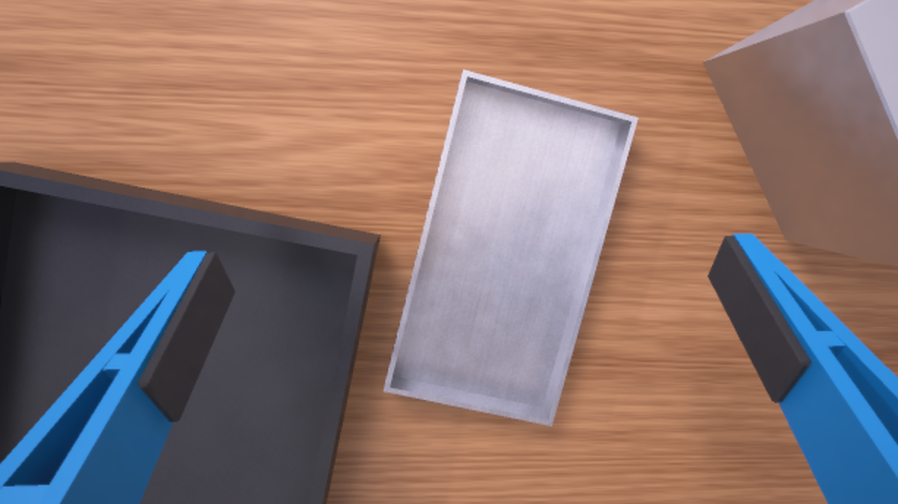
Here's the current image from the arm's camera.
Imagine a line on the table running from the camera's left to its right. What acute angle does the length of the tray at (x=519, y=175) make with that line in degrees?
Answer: 76
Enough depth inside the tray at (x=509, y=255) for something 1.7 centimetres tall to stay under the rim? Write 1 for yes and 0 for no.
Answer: 0
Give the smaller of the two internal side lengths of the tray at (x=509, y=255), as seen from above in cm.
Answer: 5.0
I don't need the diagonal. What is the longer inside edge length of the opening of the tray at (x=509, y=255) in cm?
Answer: 9.4
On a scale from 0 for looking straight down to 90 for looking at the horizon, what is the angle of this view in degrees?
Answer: 11
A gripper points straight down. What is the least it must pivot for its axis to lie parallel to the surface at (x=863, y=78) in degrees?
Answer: 1
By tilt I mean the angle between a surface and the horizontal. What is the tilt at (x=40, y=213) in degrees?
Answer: 0
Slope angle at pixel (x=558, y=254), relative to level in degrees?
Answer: 0
